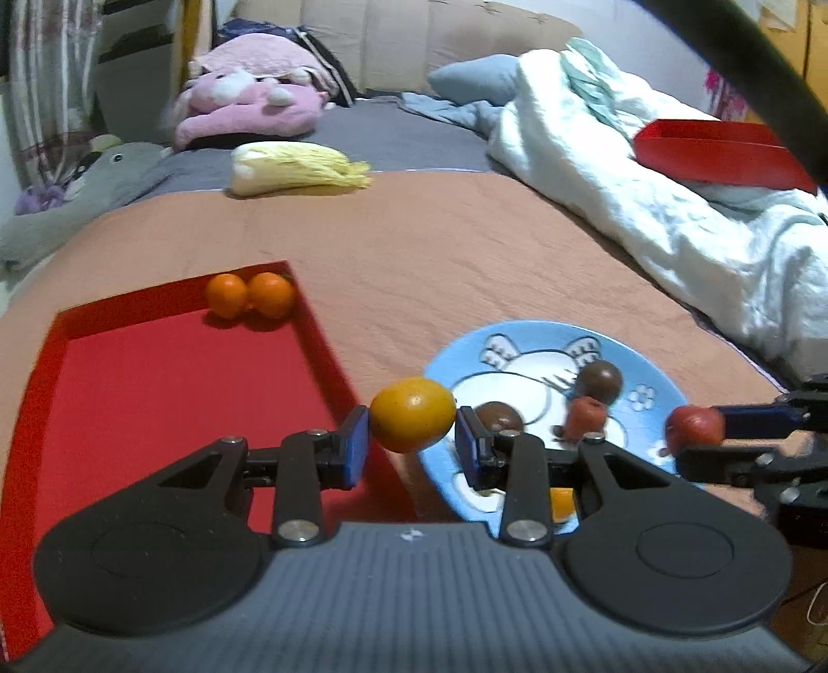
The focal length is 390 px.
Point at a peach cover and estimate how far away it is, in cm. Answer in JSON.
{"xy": [440, 249], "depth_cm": 42.5}
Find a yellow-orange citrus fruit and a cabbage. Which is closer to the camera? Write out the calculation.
Yellow-orange citrus fruit: pixel (413, 414), depth ≈ 14.1 cm
Cabbage: pixel (295, 169), depth ≈ 50.8 cm
Depths: 14.1 < 50.8
Answer: yellow-orange citrus fruit
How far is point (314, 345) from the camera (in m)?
0.279
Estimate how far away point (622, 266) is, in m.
0.450
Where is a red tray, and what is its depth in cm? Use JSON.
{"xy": [156, 394], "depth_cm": 23.4}
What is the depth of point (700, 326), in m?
0.367
